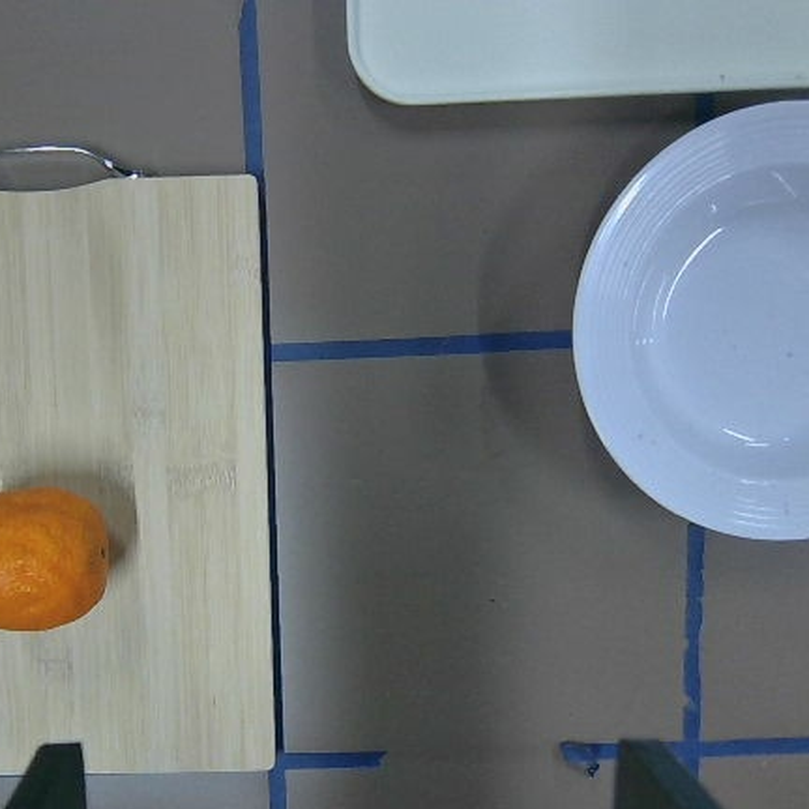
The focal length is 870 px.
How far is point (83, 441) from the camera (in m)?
0.473
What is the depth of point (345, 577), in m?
0.494
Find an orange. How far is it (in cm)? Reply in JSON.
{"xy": [32, 560], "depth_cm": 42.4}
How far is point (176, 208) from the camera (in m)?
0.457
